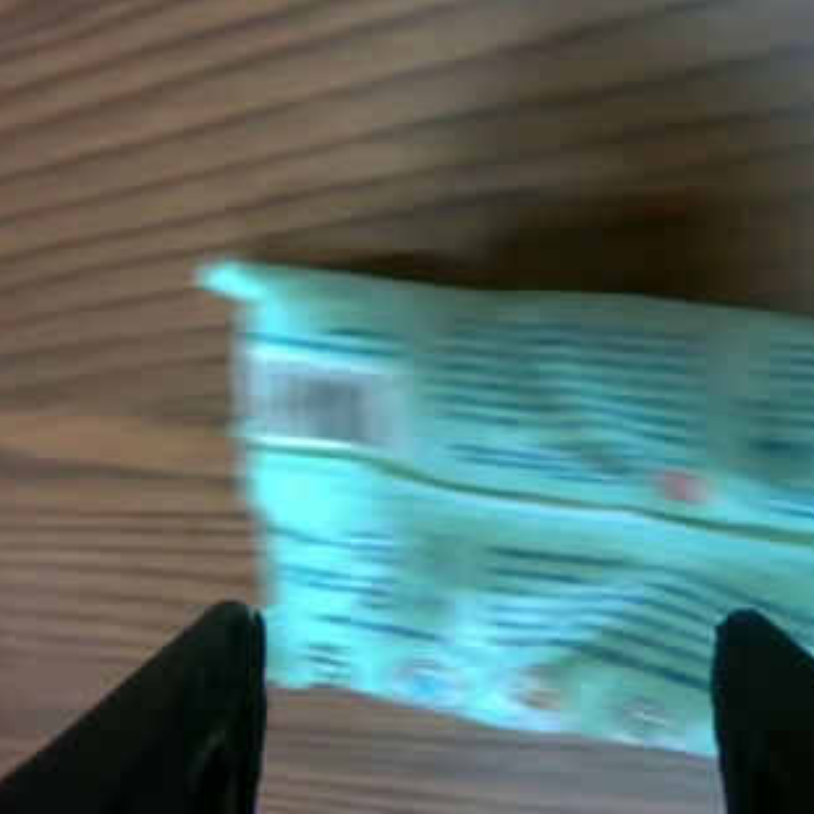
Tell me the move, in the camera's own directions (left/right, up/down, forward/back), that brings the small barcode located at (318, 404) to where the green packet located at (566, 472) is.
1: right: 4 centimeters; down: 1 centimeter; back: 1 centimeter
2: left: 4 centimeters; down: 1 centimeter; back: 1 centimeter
1: right: 4 centimeters; down: 1 centimeter; back: 1 centimeter
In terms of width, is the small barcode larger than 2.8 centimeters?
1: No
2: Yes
1: No
